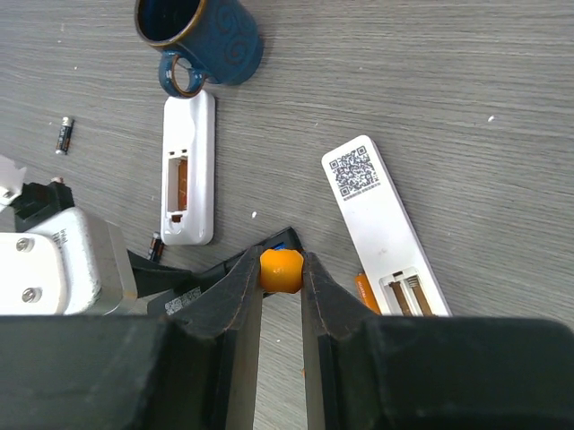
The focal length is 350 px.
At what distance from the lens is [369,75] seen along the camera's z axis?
0.801ft

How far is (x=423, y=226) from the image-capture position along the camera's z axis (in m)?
0.220

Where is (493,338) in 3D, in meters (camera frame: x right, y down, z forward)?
(0.019, 0.012, 0.033)

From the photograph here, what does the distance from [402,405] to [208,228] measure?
0.861ft

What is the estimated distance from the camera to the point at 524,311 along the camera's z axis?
193mm

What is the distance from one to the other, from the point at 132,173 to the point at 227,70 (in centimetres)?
15.1

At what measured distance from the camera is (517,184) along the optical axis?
0.653 feet

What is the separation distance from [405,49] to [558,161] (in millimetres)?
116

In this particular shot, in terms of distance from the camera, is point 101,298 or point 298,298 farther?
point 298,298

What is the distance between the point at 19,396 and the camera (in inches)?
1.15

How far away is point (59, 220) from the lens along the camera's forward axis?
0.427 feet

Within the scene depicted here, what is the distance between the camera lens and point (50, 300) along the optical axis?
0.388ft

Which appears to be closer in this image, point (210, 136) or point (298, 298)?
point (298, 298)

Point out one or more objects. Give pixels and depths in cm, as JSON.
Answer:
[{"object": "orange-handled screwdriver", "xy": [280, 271], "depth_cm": 12.5}, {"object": "blue mug", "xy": [202, 30], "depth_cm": 22.3}]

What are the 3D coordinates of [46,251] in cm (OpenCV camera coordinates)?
(-8.6, 1.3, 12.4)

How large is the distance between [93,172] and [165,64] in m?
0.195

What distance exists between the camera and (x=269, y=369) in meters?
0.260

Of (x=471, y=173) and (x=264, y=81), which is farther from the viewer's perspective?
(x=264, y=81)
